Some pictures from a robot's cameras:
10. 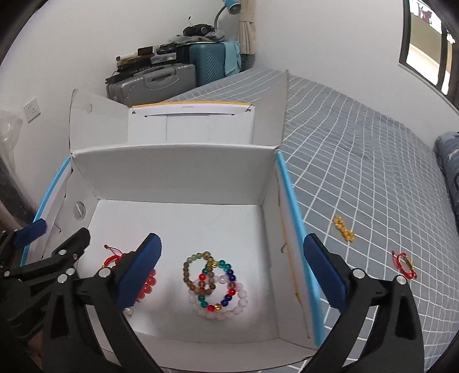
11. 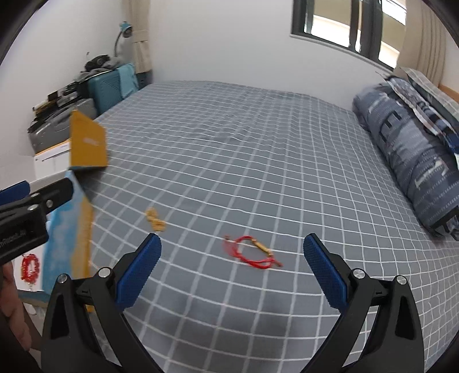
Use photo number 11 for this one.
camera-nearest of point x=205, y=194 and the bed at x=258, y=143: Point x=205, y=194.
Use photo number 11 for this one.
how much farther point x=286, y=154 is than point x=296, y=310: 34 cm.
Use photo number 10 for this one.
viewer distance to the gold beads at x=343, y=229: 28 cm.
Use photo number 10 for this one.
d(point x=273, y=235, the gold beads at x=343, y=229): 16 cm.
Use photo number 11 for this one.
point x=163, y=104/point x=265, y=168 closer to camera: Point x=265, y=168.
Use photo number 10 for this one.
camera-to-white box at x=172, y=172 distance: 25 cm.
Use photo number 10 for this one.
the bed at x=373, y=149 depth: 54 cm.
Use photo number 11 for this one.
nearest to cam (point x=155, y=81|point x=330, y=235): Point x=330, y=235.
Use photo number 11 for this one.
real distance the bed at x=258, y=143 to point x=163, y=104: 59 cm.
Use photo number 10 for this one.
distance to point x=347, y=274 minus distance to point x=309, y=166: -35 cm.
